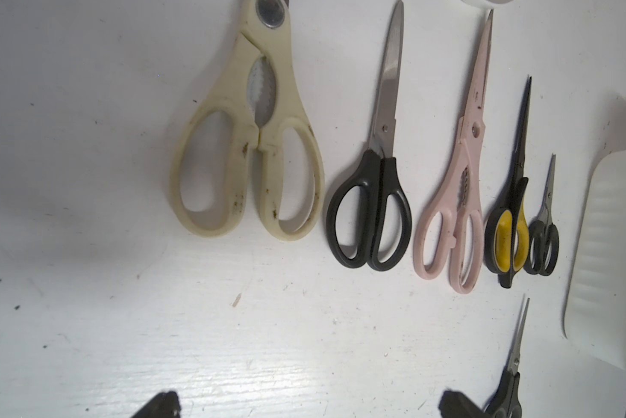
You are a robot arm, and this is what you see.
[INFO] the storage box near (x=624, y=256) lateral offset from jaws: right by 316 mm
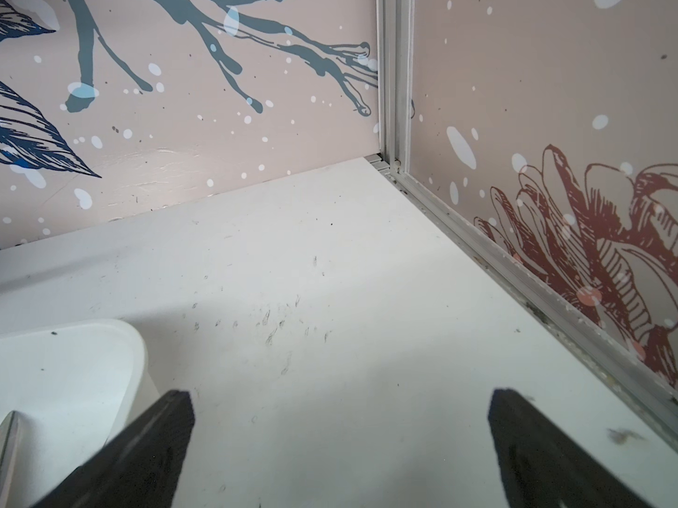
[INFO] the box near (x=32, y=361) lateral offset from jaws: left by 209 mm
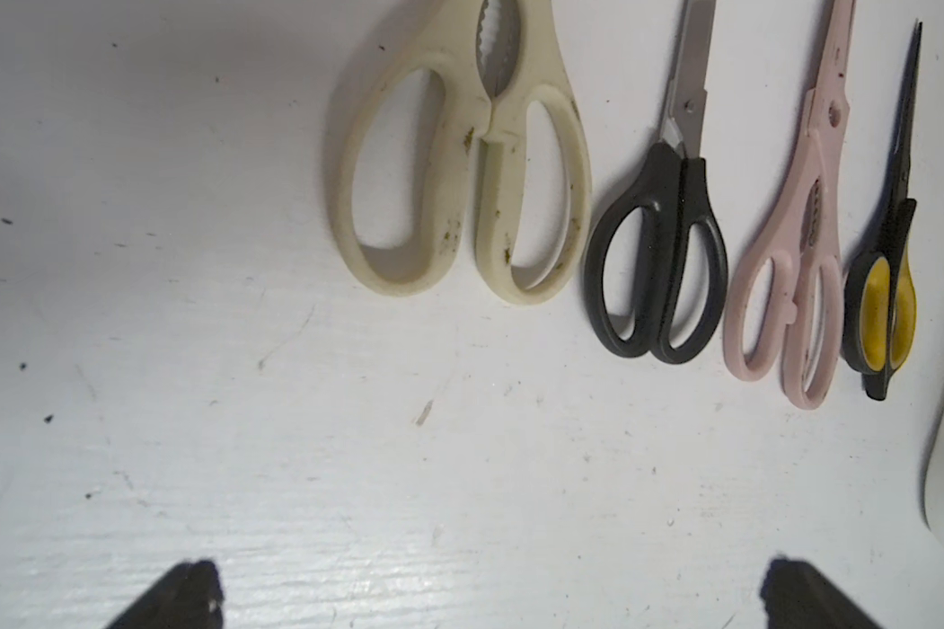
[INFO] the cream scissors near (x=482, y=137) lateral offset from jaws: left by 4 mm
